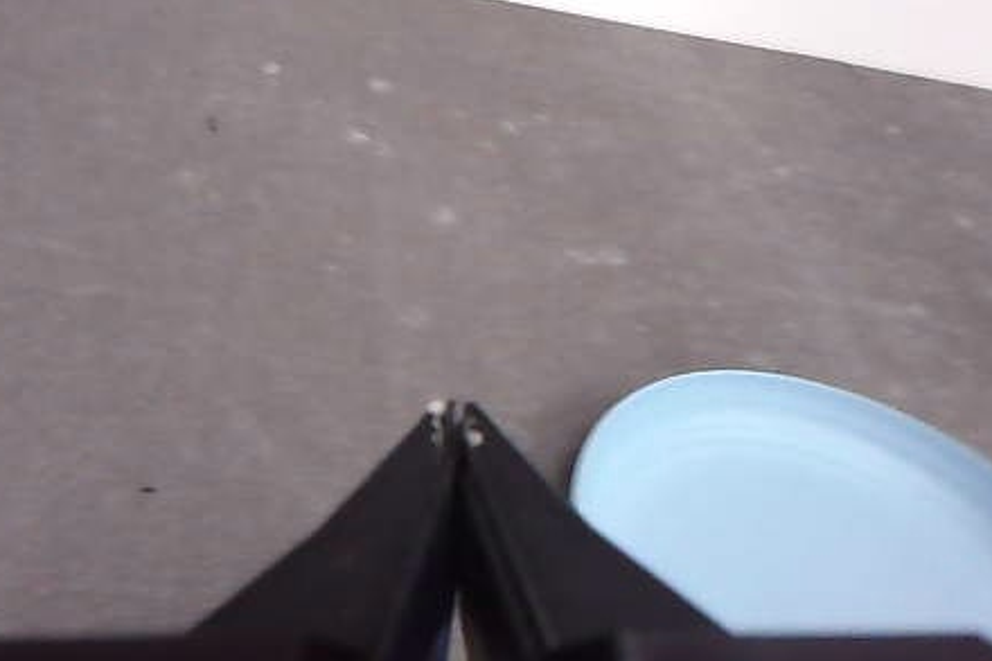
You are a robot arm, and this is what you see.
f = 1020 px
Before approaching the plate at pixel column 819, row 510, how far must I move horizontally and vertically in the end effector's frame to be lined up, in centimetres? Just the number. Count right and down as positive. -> +13.6, +15.9
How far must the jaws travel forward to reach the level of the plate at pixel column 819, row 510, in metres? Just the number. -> 0.207
